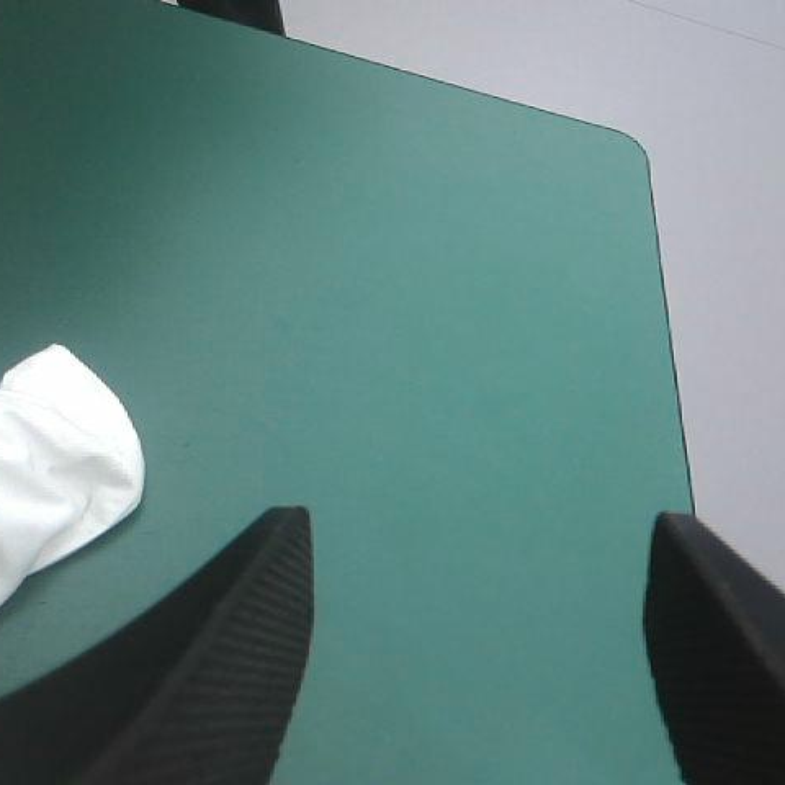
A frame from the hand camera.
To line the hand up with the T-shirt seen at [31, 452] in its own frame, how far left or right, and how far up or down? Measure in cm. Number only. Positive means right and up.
-23.3, -12.6
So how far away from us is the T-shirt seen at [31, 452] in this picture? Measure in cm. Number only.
42.7
